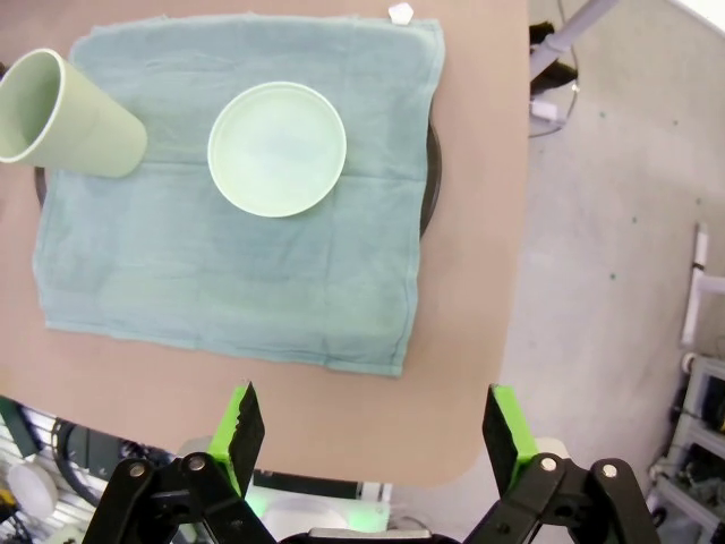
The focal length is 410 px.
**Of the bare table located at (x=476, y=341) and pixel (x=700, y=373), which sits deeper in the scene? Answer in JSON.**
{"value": "pixel (x=700, y=373)"}

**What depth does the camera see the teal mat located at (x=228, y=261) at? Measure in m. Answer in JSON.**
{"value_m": 0.36}

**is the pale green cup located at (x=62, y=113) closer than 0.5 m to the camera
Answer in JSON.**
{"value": true}

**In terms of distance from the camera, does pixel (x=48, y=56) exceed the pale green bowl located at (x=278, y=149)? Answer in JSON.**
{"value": false}

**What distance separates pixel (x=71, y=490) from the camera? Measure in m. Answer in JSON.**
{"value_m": 0.53}

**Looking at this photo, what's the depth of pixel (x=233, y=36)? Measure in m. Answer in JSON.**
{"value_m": 0.34}

